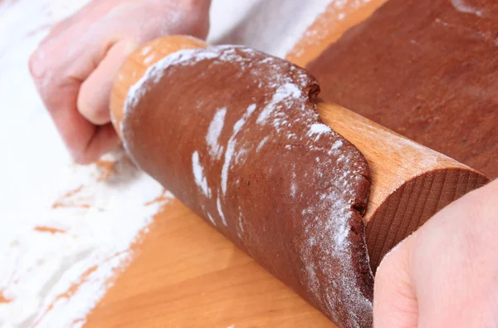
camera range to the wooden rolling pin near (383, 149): 44.2 centimeters.
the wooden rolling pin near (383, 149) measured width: 7.5 centimeters.
